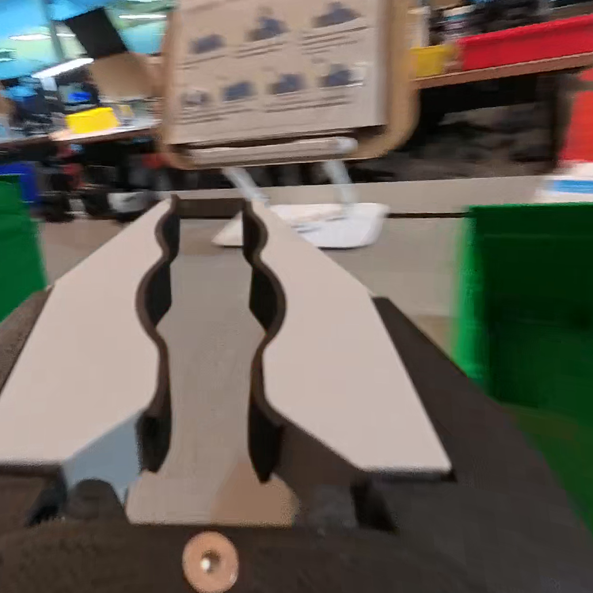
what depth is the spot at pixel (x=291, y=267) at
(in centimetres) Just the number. 10.3
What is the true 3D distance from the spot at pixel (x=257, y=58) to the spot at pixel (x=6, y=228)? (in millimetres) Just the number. 380
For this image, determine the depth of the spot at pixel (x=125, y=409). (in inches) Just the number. 2.7
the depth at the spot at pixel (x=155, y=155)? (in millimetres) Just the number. 2309
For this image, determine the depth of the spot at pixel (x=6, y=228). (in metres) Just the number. 0.511
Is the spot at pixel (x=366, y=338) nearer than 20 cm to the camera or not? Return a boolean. true
